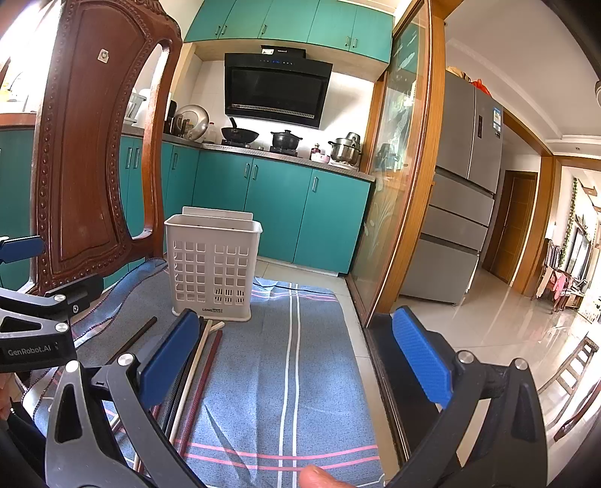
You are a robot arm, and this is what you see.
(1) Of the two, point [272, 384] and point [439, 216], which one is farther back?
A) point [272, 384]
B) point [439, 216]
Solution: B
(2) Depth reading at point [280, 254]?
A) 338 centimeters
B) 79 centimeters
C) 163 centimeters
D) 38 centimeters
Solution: C
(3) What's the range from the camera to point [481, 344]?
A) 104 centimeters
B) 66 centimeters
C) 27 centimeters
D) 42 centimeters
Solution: A
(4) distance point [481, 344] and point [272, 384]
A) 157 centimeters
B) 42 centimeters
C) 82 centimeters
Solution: A
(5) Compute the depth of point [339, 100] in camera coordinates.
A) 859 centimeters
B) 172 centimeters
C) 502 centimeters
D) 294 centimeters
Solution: B
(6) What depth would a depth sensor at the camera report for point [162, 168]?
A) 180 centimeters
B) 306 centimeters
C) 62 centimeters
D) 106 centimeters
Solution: D
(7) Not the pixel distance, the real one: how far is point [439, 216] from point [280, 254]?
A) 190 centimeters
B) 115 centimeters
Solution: B
